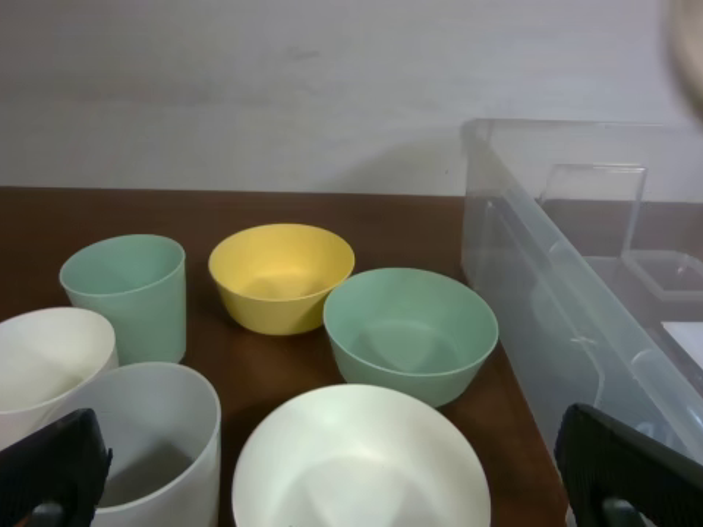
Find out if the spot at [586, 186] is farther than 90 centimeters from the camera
No.

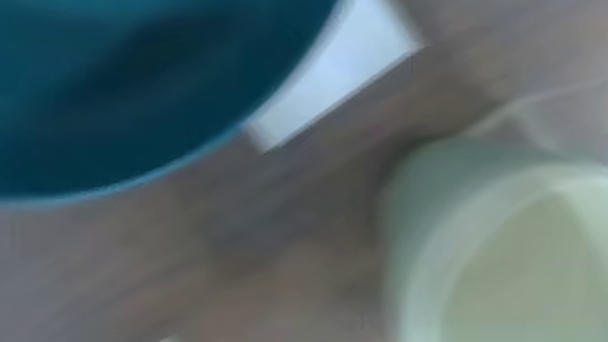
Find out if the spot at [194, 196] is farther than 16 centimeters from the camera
Yes.

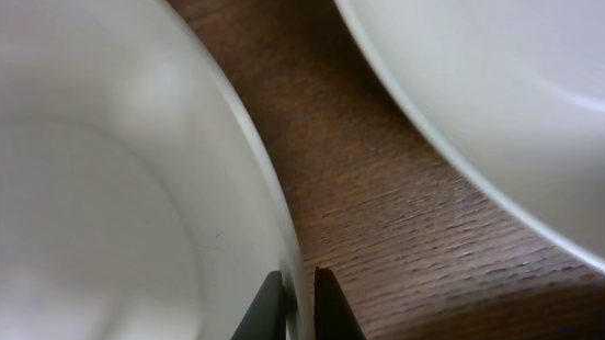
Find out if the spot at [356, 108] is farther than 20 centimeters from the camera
No.

